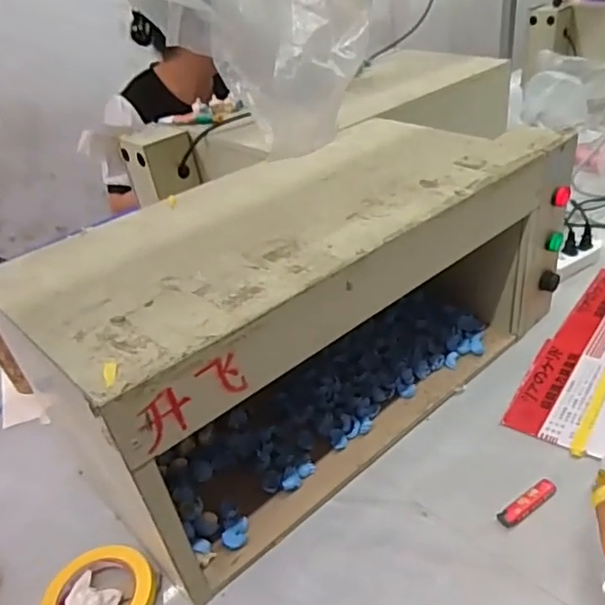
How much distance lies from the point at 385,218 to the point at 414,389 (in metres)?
0.260

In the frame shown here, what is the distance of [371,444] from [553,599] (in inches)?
10.38

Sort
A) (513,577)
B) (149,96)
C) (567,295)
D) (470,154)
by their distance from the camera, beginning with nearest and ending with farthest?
(513,577)
(470,154)
(567,295)
(149,96)

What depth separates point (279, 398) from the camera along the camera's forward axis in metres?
0.766

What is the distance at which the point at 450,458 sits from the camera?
25.71 inches

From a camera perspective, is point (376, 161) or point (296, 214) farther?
point (376, 161)

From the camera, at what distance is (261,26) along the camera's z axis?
441 millimetres

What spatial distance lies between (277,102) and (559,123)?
1102mm

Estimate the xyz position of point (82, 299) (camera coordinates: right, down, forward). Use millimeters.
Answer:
(-194, 0, 537)

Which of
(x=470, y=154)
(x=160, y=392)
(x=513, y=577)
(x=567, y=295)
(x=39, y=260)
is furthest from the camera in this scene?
(x=567, y=295)

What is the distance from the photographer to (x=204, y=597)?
55.3cm

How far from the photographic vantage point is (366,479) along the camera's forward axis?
64.8cm

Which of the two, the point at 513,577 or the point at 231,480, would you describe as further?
the point at 231,480

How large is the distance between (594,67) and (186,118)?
3.040 ft

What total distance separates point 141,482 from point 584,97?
1277 mm

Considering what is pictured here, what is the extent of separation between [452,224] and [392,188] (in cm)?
8.6

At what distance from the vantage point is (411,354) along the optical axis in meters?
0.802

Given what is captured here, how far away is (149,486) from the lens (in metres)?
0.469

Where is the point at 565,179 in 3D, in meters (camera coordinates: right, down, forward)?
(0.345, -0.158, 0.739)

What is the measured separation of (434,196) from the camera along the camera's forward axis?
628 mm

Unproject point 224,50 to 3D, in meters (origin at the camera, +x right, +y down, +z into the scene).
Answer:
(-0.055, -0.186, 0.461)

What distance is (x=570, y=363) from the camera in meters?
0.761
